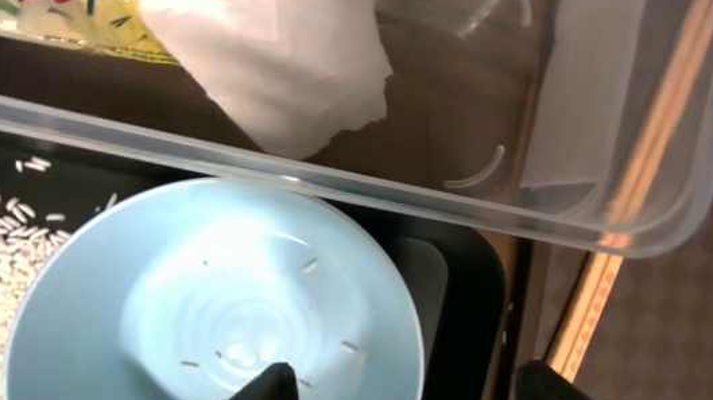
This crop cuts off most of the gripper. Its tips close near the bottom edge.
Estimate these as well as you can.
Does the crumpled tissue lie on the left-hand or right-hand side of the gripper?
Answer:
left
Does the yellow-green packet lie on the left-hand or right-hand side of the gripper?
Answer:
left
Does the tub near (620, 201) lie on the left-hand or right-hand side of the gripper?
Answer:
right
Quick one: in the hand's frame, is the tub up or down from the tool line, and how far? No need to be exact.
Answer:
up by 0.03 m
